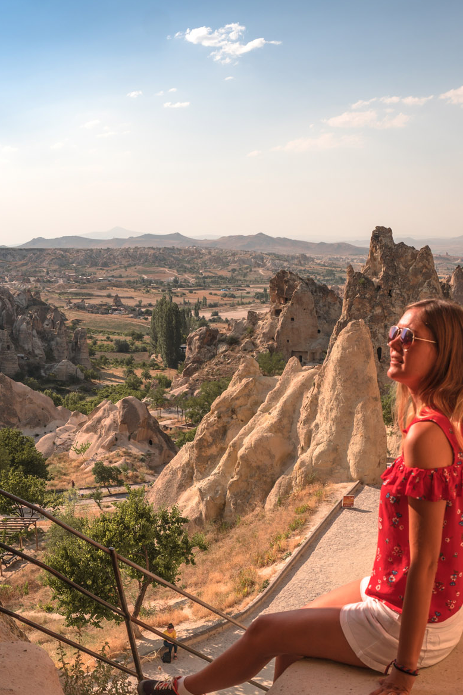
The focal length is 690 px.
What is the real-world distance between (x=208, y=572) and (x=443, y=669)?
42.6 feet

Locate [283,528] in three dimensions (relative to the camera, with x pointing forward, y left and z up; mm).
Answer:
(14782, -1136, -3968)

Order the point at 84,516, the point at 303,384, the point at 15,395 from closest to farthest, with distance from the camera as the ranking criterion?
1. the point at 303,384
2. the point at 84,516
3. the point at 15,395

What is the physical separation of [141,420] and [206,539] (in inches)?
687

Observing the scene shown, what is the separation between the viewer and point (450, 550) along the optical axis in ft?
8.58

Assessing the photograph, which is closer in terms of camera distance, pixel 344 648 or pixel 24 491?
pixel 344 648

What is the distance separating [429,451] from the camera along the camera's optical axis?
2.53 metres

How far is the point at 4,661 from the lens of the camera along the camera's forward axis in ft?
9.96

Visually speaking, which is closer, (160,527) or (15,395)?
(160,527)

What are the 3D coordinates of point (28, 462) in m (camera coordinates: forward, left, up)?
(32.69, 9.41, -5.42)

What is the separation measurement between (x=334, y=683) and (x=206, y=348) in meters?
47.5

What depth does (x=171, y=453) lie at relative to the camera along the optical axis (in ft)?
119

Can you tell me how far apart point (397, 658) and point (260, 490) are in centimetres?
1657

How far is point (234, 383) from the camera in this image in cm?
2333

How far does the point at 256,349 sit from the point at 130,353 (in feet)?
129

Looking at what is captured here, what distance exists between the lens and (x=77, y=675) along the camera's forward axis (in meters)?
5.44

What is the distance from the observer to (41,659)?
3147mm

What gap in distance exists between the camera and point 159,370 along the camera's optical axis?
69236 millimetres

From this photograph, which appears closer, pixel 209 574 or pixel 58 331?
pixel 209 574

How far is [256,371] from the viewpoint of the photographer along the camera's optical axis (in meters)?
23.9

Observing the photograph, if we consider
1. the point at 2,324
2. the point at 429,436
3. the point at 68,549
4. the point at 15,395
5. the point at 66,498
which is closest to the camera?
the point at 429,436

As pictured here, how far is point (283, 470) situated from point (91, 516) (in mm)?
9516

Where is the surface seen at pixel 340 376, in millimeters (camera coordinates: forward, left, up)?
(17097, -2732, -726)
